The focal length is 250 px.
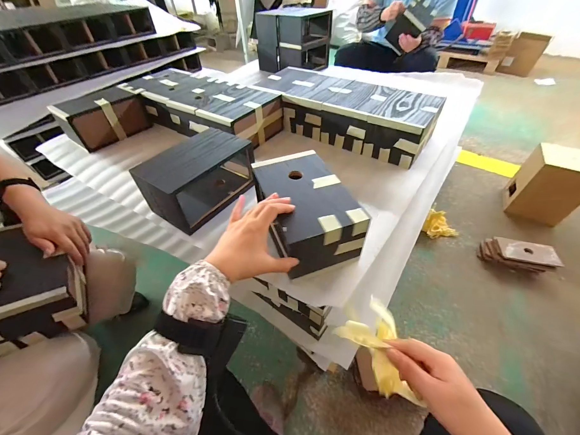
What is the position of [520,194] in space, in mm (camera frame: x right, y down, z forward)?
(1036, -105, 1131)

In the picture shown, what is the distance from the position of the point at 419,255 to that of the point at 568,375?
517mm

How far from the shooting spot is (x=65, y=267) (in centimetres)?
46.9

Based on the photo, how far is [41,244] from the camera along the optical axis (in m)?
0.468

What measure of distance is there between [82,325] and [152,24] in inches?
61.92

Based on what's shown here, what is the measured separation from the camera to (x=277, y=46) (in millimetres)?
1165

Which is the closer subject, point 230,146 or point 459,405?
point 459,405

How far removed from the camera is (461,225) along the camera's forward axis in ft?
3.855

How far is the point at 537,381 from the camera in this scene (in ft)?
2.396

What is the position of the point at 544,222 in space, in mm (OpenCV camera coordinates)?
(1148, 21, 1134)

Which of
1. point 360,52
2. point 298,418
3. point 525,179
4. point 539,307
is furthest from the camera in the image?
point 360,52

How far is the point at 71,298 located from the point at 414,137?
30.30 inches

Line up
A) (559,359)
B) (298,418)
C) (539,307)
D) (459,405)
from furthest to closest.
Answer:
1. (539,307)
2. (559,359)
3. (298,418)
4. (459,405)

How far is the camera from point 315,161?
50.0 cm

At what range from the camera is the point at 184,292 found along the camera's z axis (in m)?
0.285

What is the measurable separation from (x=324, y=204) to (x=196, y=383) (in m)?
0.284

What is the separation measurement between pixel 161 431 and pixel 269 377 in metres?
0.579

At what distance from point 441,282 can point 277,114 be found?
3.044 feet

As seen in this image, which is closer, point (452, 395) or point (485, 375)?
point (452, 395)

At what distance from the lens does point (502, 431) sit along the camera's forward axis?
0.247 meters

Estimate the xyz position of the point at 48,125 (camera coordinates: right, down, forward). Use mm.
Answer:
(-1169, -445, 1217)

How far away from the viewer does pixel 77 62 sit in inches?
47.00

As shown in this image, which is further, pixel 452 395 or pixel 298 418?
pixel 298 418
